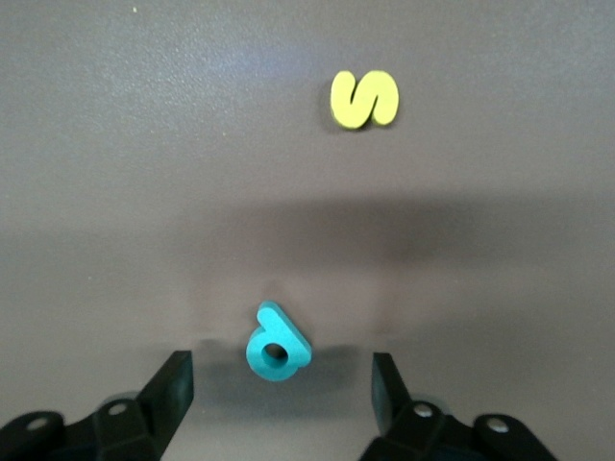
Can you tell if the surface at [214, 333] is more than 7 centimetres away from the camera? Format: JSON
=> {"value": true}
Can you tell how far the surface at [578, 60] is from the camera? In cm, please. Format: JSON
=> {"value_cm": 13.7}
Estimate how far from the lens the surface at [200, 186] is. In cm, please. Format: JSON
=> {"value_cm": 14.8}
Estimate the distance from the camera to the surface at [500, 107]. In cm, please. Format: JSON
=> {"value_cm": 14.1}
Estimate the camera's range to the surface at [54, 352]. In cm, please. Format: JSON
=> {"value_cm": 16.3}
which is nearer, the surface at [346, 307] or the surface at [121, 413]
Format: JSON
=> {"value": "surface at [121, 413]"}
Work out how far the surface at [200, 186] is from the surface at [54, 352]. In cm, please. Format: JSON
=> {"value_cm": 10.1}
